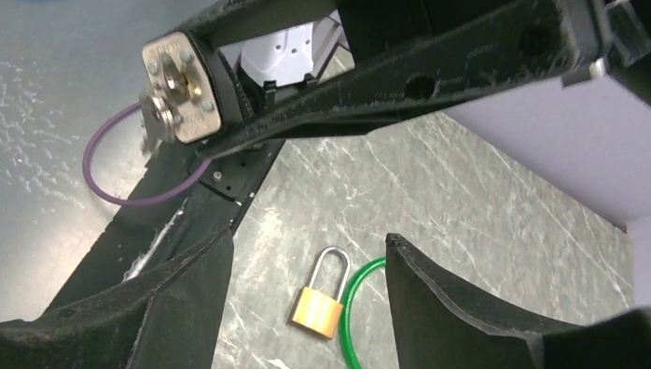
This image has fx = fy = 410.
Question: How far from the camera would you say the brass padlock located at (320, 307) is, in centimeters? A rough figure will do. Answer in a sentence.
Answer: The brass padlock located at (320, 307) appears at a camera distance of 49 cm.

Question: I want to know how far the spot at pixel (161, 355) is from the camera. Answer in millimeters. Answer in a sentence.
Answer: From where the picture was taken, the spot at pixel (161, 355) is about 85 mm away.

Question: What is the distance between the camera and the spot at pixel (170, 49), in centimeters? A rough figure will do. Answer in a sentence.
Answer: The spot at pixel (170, 49) lies at roughly 12 cm from the camera.

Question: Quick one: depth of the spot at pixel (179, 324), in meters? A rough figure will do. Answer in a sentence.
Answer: The spot at pixel (179, 324) appears at a camera distance of 0.09 m.

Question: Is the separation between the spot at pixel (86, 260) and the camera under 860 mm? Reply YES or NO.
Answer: YES

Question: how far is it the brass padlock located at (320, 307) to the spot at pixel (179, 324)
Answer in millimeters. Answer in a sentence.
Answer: The distance from the brass padlock located at (320, 307) to the spot at pixel (179, 324) is 410 mm.

